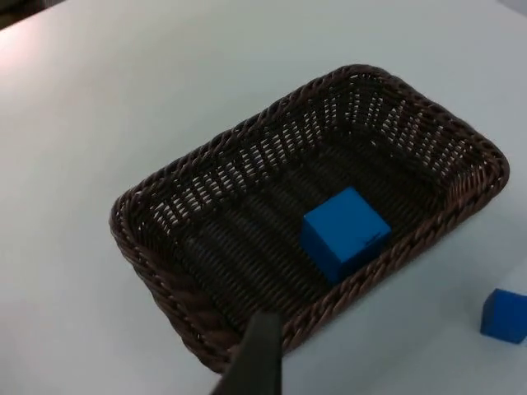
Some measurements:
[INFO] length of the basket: 30 cm.
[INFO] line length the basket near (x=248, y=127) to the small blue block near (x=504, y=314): 26 cm.
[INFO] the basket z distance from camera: 45 cm.
